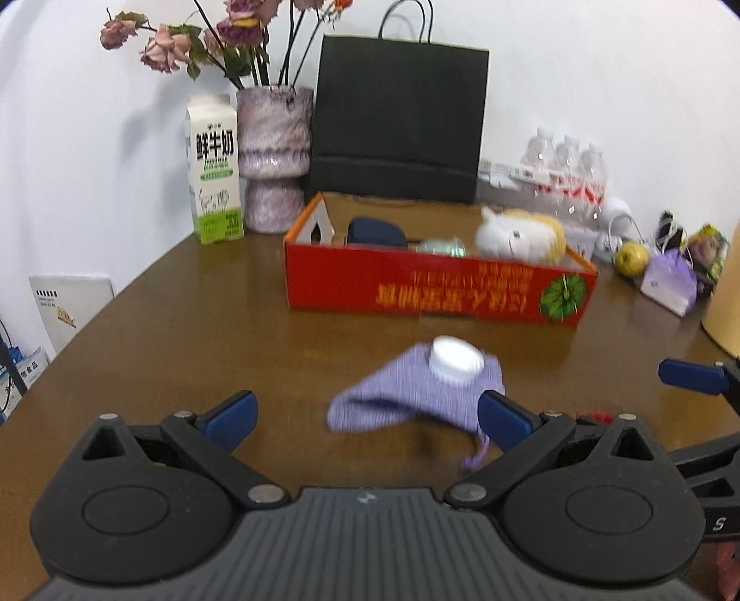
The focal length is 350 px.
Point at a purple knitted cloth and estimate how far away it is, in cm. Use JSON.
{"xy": [411, 397], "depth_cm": 20.2}
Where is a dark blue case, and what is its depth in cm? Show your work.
Position in the image: (374, 230)
Edge pixels: (347, 230), (405, 234)
Size in the image = √((405 − 347)² + (234 − 230)²) = 58 px
True size ≈ 7.1 cm
Depth = focal length × true size ÷ size in the image = 350 × 7.1 ÷ 58 = 42.8 cm
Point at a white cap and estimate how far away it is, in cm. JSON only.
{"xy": [456, 358], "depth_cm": 24.2}
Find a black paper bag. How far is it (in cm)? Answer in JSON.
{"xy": [397, 124], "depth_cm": 45.7}
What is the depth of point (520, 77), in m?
0.491
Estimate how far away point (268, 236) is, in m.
0.526
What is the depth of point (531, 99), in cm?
51.0
